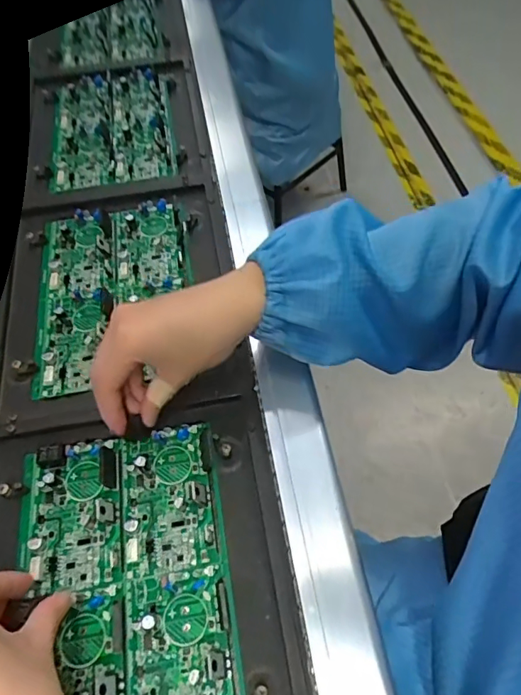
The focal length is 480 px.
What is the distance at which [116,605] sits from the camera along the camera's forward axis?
1.109 feet

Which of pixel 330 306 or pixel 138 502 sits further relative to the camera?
pixel 138 502

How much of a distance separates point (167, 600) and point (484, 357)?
317mm

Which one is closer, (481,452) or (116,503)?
(116,503)

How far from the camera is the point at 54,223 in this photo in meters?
0.531

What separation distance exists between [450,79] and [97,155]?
1911 millimetres

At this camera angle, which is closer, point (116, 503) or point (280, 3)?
point (116, 503)

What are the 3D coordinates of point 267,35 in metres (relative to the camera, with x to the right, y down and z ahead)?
(0.015, -0.648, 1.008)

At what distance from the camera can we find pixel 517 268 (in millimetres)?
350

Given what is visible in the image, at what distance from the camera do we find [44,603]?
29.1 centimetres

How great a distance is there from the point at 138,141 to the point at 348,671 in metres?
0.682

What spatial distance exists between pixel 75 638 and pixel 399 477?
935 mm

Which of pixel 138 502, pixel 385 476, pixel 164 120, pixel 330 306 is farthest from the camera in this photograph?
pixel 385 476

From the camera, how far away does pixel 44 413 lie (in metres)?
0.416

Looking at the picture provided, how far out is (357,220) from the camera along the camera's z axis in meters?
0.358

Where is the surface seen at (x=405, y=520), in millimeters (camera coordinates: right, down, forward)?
(332, 395, 1109)

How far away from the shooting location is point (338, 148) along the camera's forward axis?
1510 mm

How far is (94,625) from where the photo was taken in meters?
0.333

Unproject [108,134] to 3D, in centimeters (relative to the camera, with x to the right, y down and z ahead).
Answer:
(-18.8, -26.3, 60.0)

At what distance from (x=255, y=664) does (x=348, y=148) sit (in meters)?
1.509

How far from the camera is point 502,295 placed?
1.175 ft

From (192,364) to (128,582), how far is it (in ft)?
0.529

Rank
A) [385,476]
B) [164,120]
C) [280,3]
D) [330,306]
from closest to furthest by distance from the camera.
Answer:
[330,306] → [164,120] → [280,3] → [385,476]
